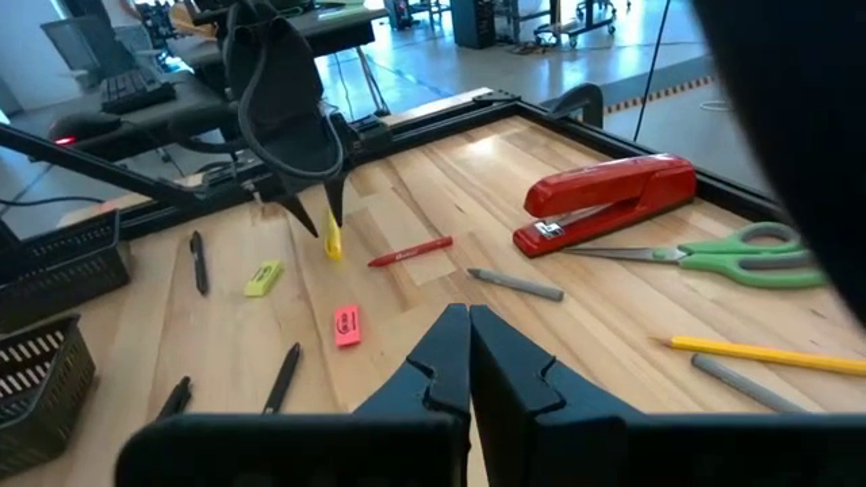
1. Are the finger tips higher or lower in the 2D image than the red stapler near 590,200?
The finger tips are lower in the 2D image.
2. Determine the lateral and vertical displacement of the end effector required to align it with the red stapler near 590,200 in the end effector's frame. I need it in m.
The sideways and vertical offset from the gripper's axis to the red stapler near 590,200 is 0.133 metres to the right and 0.045 metres down.
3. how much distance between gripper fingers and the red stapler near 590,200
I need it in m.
Around 0.319 metres, I'd say.
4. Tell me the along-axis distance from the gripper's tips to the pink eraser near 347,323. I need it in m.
About 0.223 metres along the axis.
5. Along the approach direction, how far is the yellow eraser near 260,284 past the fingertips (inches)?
The yellow eraser near 260,284: 11.7 inches.
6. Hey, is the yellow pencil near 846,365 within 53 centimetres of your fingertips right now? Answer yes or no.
yes
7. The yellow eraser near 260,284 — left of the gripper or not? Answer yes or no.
yes
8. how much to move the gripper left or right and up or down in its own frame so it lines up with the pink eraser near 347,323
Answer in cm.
To center the pink eraser near 347,323 on the tool axis, the gripper moves 7.9 centimetres to the left and 13.4 centimetres down.
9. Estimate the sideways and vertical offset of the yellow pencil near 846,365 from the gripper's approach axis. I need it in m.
Go 0.239 metres to the right and 0.104 metres down.
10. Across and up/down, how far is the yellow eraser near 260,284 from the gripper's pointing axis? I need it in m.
To line the gripper up with the yellow eraser near 260,284 in its own frame, it should move 0.179 metres to the left and 0.134 metres down.
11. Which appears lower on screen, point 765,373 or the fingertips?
In the picture, point 765,373 appears lower than the fingertips.
